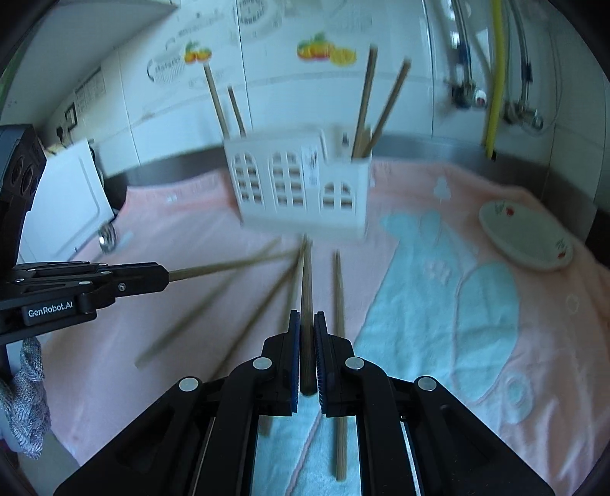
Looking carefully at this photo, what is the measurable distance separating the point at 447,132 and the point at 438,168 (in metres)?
0.077

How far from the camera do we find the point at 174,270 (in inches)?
11.31

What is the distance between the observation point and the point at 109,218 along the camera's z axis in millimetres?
472

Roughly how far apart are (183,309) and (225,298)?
0.052m

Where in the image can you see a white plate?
(527,236)

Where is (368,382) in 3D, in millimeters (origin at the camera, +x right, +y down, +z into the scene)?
(21, 44, 66)

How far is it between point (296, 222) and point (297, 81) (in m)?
0.256

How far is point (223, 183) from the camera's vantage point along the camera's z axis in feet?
1.361

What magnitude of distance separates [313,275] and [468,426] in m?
0.225

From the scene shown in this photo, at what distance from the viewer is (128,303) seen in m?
0.241

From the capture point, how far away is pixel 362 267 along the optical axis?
265mm

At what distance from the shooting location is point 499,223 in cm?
29.3

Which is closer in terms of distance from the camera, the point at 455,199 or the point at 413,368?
the point at 413,368

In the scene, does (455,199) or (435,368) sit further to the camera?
(455,199)

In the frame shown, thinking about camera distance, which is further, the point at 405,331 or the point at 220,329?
the point at 220,329

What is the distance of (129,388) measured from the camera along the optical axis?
0.148 m

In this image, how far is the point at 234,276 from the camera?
26.9cm

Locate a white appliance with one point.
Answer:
(70, 197)

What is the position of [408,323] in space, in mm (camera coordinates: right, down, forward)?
(96, 69, 196)
